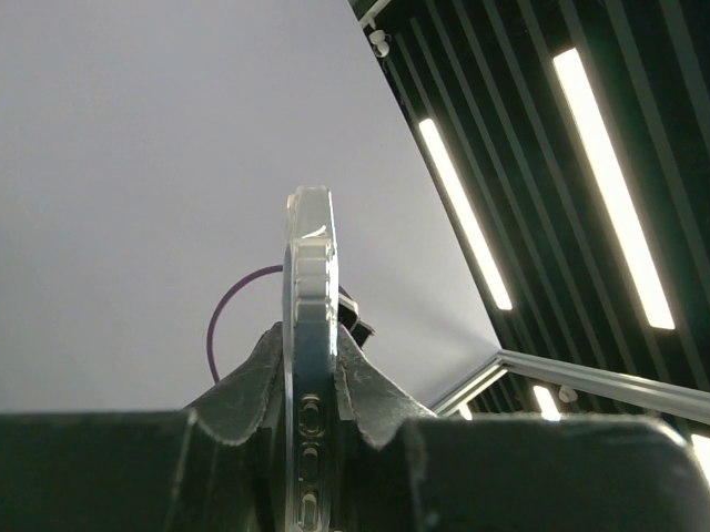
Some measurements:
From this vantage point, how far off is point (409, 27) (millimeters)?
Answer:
About 2482 mm
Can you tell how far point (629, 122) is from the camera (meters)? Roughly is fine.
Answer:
About 1.88 m
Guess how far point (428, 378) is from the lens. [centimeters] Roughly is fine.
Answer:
About 97 cm
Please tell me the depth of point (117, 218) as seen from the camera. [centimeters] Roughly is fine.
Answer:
About 73 cm
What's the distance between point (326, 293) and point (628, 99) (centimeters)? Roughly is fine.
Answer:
About 214 cm
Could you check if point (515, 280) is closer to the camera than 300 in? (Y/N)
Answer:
Y
